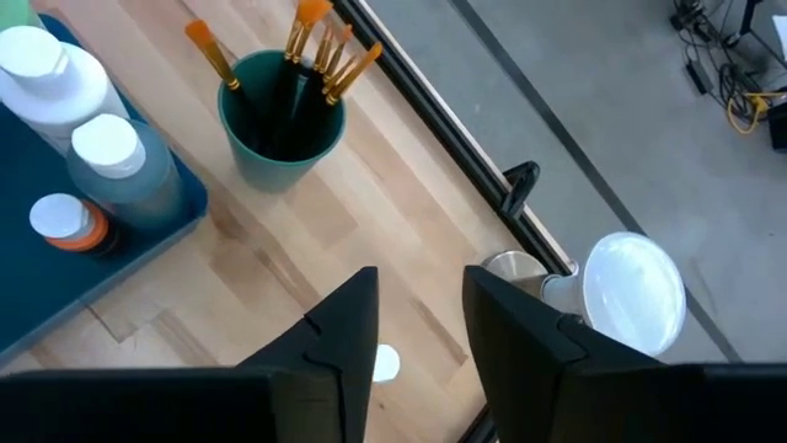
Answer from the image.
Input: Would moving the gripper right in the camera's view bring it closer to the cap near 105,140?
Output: no
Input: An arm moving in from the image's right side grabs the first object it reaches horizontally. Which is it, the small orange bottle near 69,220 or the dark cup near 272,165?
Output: the dark cup
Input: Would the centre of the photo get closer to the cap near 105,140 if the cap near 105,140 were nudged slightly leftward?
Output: no
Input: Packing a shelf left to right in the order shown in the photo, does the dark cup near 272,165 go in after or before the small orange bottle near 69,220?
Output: after
